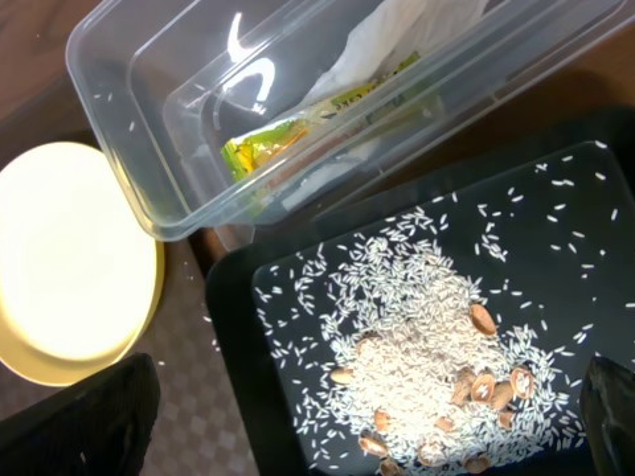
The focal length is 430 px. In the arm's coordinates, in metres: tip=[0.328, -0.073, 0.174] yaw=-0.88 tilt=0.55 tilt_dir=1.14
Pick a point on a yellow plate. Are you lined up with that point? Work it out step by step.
Yellow plate: pixel (64, 257)
Spot straight below the gripper: (438, 308)
Error right in the image ≈ -0.299 m
Error up in the image ≈ 0.031 m
Image right, in the arm's axes = (cos(yaw), sin(yaw)) = (cos(-0.88), sin(-0.88)) = (0.637, -0.771)
Image up, in the arm's axes = (-sin(yaw), cos(yaw)) = (0.771, 0.637)
Move = error right × image right + error up × image up = -0.299 × (0.637, -0.771) + 0.031 × (0.771, 0.637) = (-0.167, 0.250) m
Goal = tip + move = (0.328, -0.073) + (-0.167, 0.250) = (0.161, 0.177) m
Distance to move = √((-0.167)² + 0.250²) = 0.301 m
Lined up (within 0.02 m)? 0.301 ≥ 0.02, so no
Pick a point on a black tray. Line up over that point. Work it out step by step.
Black tray: pixel (622, 126)
Spot straight below the gripper: (438, 308)
Error right in the image ≈ 0.099 m
Error up in the image ≈ 0.101 m
Image right, in the arm's axes = (cos(yaw), sin(yaw)) = (cos(-0.88), sin(-0.88)) = (0.637, -0.771)
Image up, in the arm's axes = (-sin(yaw), cos(yaw)) = (0.771, 0.637)
Move = error right × image right + error up × image up = 0.099 × (0.637, -0.771) + 0.101 × (0.771, 0.637) = (0.141, -0.012) m
Goal = tip + move = (0.328, -0.073) + (0.141, -0.012) = (0.469, -0.085) m
Distance to move = √(0.141² + (-0.012)²) = 0.142 m
Lined up before the move (within 0.02 m)? 0.142 ≥ 0.02, so no
